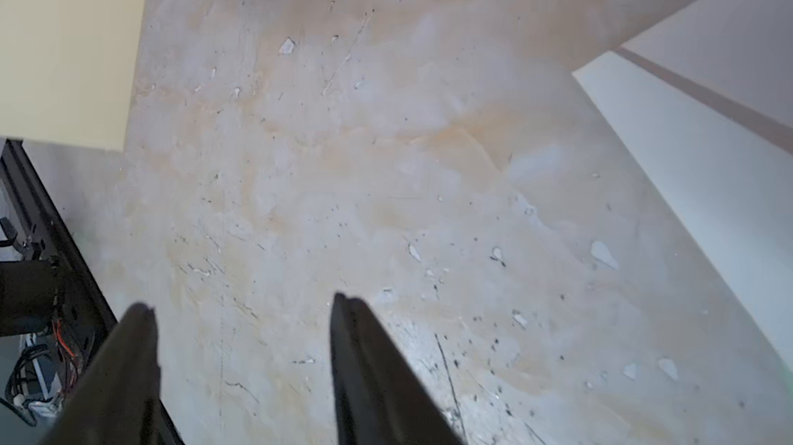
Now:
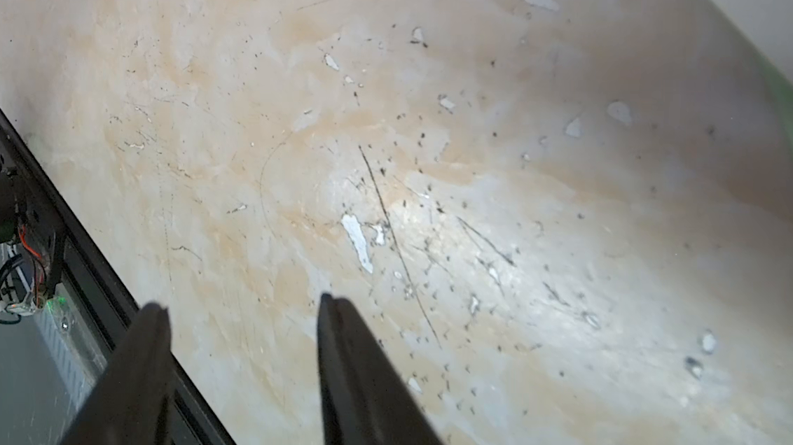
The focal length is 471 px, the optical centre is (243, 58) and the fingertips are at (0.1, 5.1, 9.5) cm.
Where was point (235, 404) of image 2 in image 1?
out of view
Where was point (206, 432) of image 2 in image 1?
out of view
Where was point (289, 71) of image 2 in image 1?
[372, 248]
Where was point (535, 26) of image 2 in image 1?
[600, 277]
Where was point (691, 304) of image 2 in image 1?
out of view
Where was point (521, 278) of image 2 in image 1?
out of view
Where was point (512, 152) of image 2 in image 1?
[577, 377]
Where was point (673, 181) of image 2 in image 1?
[712, 438]
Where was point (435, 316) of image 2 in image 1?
out of view
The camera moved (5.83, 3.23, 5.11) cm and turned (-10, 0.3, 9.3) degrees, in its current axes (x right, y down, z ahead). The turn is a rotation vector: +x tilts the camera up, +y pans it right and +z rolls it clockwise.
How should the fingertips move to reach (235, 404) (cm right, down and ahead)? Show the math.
In image 1: out of view, so can't triangulate
Depth by eye: about 24.3 cm
Right of the camera: about -0.4 cm
Down from the camera: about 16.7 cm
Offset = (right, down, depth) - fingertips = (-0.4, 16.7, 24.3) - (0.1, 5.1, 9.5) = (-0.5, 11.6, 14.8) cm
Between the fingers? no
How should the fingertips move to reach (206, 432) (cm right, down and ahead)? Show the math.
In image 1: out of view, so can't triangulate
Depth by eye: about 25.8 cm
Right of the camera: about -2.0 cm
Down from the camera: about 19.1 cm
Offset = (right, down, depth) - fingertips = (-2.0, 19.1, 25.8) - (0.1, 5.1, 9.5) = (-2.1, 14.0, 16.3) cm
Between the fingers? no
